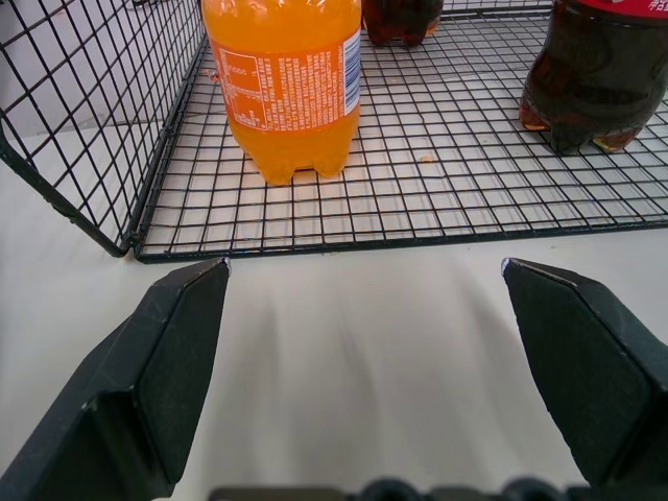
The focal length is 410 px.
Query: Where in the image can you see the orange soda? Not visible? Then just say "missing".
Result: [284, 78]
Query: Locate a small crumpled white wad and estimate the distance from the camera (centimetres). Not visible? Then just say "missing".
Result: missing
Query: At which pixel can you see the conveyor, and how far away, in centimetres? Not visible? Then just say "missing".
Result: missing
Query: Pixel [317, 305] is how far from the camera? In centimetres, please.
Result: 15.5 centimetres
